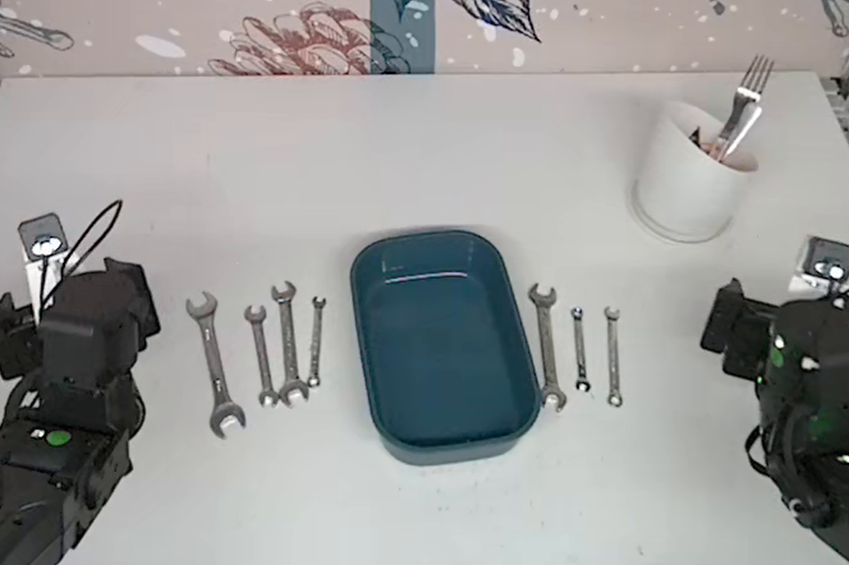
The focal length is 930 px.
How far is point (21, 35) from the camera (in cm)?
121.7
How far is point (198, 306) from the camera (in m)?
1.027
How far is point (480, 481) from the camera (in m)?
0.900
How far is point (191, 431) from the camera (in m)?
0.930
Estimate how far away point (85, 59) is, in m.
1.247
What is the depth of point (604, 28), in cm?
123.3
